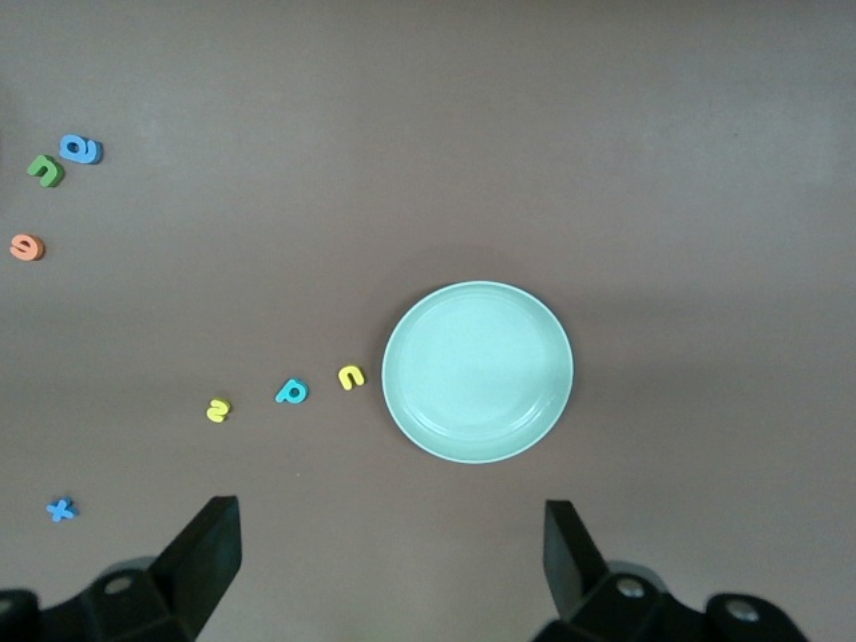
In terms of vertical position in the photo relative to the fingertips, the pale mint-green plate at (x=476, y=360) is further up.
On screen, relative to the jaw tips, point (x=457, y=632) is lower.
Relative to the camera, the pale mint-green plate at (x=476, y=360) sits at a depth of 55 cm.
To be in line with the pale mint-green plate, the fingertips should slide 6 cm right.
